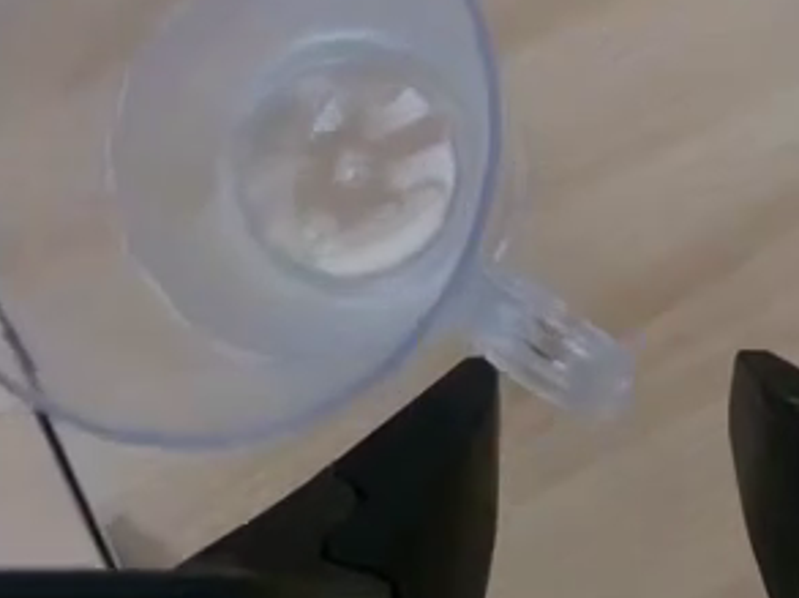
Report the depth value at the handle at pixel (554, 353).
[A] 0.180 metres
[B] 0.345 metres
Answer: A
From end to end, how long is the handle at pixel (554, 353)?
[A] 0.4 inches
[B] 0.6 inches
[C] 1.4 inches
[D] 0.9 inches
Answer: C
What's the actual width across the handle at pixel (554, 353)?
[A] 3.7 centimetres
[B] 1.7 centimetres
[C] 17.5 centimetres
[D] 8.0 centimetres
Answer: B
